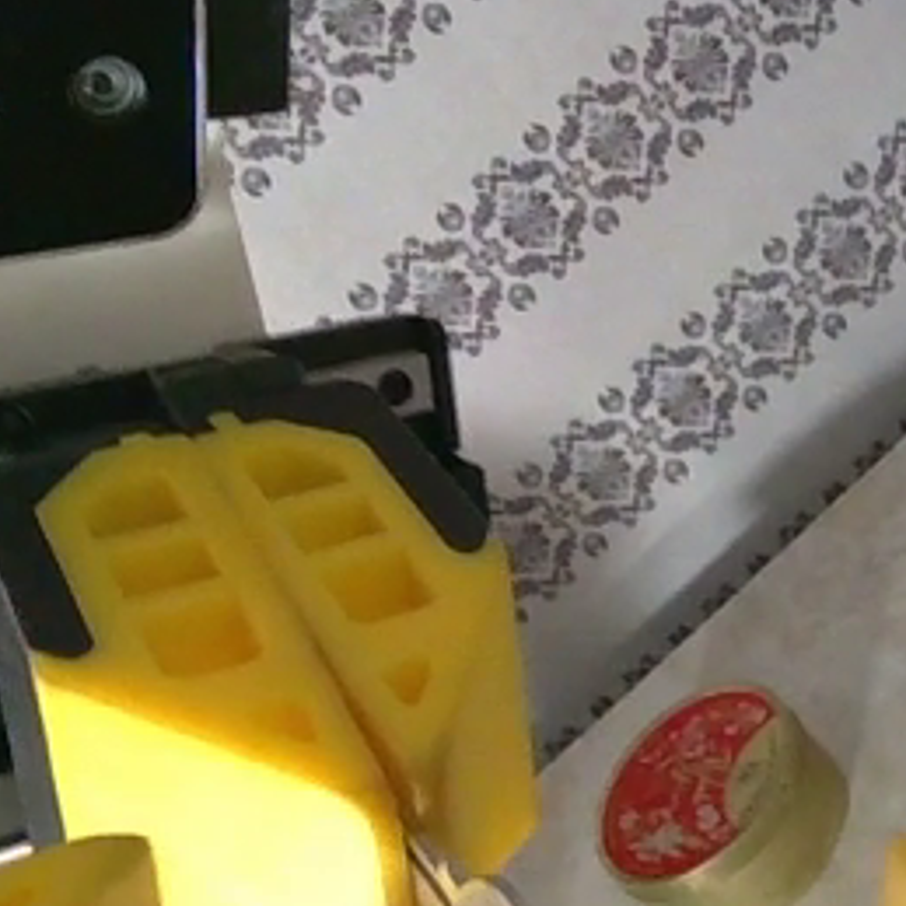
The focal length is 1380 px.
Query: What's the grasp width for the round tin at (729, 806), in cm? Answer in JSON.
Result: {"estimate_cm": 9.0}
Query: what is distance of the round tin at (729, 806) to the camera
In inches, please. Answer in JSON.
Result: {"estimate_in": 20.7}
